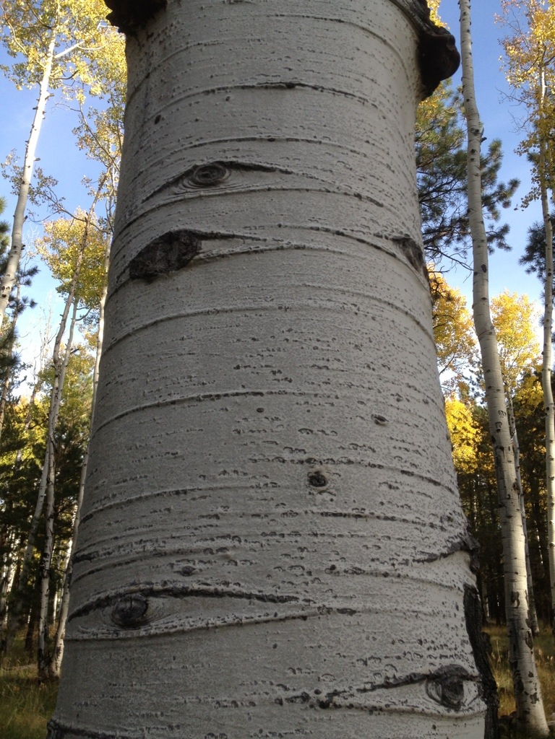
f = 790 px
Estimate the distance from the camera to the grey bark patch seen at (165,255). 0.839 meters
How much jaw opening does the eye-shaped knot seen at (449,685) require? 0.038 meters
How long would a straight line from the eye-shaped knot seen at (449,685) to the grey bark patch seen at (165,255) be? 0.504 meters
